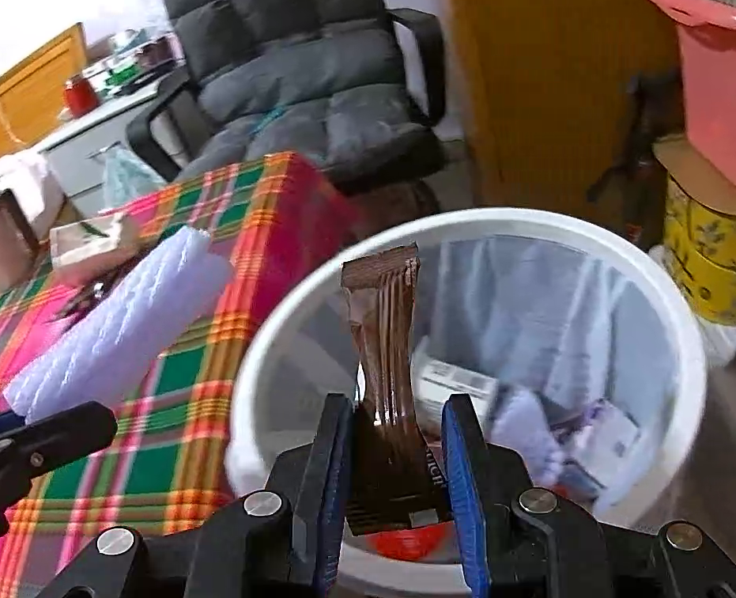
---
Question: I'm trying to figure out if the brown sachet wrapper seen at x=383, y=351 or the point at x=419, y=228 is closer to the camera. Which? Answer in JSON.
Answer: {"estimate": "brown sachet wrapper seen at x=383, y=351"}

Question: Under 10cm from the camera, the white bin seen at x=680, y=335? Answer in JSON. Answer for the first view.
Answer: {"estimate": false}

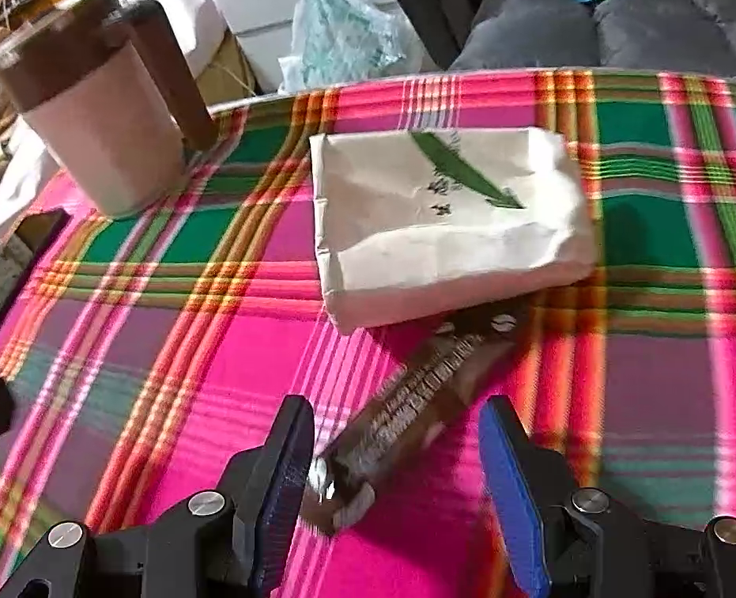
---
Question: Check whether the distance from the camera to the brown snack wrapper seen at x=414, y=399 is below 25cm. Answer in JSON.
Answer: {"estimate": true}

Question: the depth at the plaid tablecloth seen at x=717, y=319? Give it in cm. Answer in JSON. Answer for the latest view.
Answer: {"estimate_cm": 13.1}

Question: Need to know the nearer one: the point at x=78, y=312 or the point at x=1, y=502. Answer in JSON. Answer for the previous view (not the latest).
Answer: {"estimate": "point at x=1, y=502"}

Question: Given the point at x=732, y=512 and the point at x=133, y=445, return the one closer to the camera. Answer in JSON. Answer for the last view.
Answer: {"estimate": "point at x=732, y=512"}

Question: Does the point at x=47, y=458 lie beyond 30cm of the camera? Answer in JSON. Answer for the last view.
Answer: {"estimate": false}

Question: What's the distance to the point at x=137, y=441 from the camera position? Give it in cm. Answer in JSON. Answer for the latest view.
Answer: {"estimate_cm": 17.4}

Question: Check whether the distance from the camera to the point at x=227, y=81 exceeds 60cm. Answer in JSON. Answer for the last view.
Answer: {"estimate": true}

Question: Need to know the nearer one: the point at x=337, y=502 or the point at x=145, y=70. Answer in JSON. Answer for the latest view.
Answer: {"estimate": "point at x=337, y=502"}

